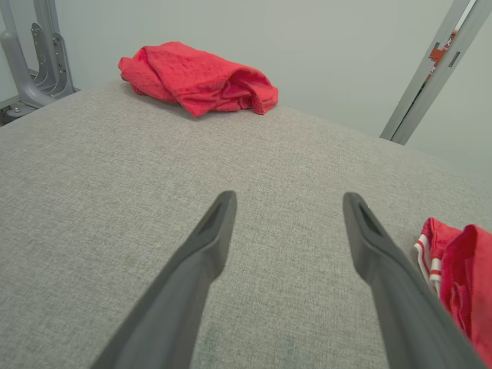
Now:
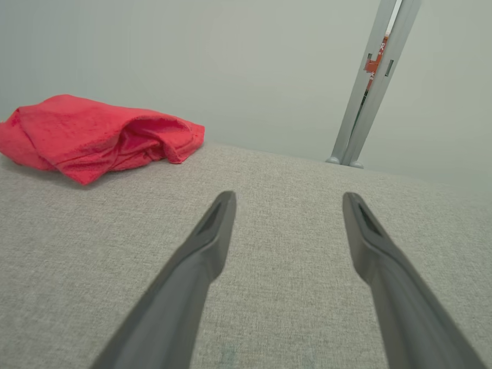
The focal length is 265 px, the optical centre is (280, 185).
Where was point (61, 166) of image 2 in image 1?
[180, 98]
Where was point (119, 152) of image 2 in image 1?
[221, 95]
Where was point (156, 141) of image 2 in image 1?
[248, 92]
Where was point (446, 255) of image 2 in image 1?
[485, 224]
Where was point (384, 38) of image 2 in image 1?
[455, 29]
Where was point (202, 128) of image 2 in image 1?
[276, 90]
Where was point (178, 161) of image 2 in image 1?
[261, 112]
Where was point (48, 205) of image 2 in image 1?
[169, 127]
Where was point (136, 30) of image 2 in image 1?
out of view
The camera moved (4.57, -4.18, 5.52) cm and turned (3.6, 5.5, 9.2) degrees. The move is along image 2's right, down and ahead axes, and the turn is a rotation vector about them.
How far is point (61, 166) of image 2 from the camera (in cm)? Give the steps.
Same point in image 1: (180, 98)
Lens distortion: too large to triangulate
Depth by eye ≈ 23.3 cm
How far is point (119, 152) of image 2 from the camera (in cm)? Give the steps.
Same point in image 1: (221, 95)
Lens distortion: small
Corrected for the turn = (221, 95) rotated by (-3.6, -5.5, -9.2) degrees = (182, 124)
Shift in x = 182 - 119 = 63 px
Pixels from centre = 182 - 280 = -98 px
Depth = (focal length · move right - pixels from centre · move ahead) / shift = (265 · 4.57 - (-98) · 5.52) / 63 = (1211.05 - (-540.96)) / 63 = 1752.01 / 63 = 27.8 cm
